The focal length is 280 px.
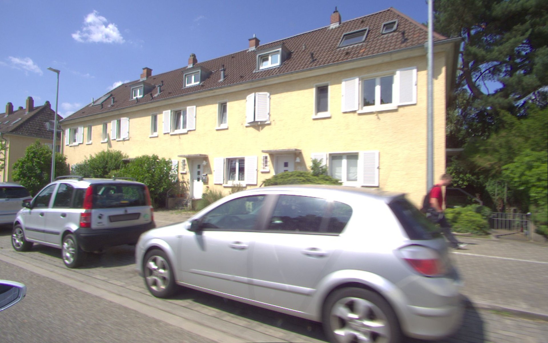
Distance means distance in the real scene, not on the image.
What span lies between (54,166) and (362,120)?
19.6 m

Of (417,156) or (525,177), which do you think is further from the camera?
(417,156)

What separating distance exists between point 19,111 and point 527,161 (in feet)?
163

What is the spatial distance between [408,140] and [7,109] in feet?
155

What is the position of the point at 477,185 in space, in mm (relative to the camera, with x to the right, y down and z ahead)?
(13304, 576, 18342)

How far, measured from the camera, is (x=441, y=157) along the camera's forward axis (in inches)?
384

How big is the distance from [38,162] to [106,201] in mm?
20832

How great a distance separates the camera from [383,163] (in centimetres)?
1069

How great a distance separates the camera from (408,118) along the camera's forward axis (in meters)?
10.3

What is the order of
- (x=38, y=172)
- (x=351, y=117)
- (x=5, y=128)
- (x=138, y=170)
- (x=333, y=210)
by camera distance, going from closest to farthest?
(x=333, y=210), (x=351, y=117), (x=138, y=170), (x=38, y=172), (x=5, y=128)

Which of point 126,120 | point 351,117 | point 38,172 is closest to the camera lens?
point 351,117

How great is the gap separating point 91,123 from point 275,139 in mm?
16689

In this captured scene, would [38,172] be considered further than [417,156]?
Yes

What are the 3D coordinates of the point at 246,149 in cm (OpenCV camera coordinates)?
(-140, -130, 1403)

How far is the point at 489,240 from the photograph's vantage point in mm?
7109

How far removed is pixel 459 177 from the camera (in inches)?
751

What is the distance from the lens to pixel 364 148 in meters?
11.1

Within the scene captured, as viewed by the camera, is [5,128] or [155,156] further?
[5,128]

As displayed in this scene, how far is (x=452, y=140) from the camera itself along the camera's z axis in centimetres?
2132

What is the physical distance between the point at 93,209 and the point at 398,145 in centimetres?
971

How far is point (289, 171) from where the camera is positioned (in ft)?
42.4

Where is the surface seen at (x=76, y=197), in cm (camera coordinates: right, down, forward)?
(-358, 36, 505)

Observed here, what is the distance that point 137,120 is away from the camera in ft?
61.3
